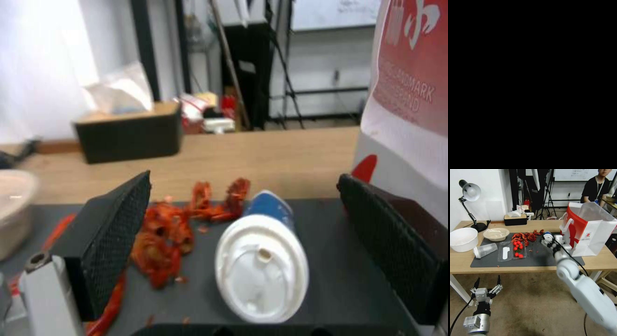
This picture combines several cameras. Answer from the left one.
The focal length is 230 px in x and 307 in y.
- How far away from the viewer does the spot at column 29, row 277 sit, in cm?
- Looks like 6.2 centimetres.
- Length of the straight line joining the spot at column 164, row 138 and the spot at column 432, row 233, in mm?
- It's about 528 millimetres.
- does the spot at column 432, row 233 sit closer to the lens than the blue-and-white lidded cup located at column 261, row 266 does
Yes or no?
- yes
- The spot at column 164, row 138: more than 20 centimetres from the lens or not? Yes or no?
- yes
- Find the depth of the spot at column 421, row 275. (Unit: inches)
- Maybe 2.9 inches.
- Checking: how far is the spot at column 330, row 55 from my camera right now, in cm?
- Around 235.9 centimetres.
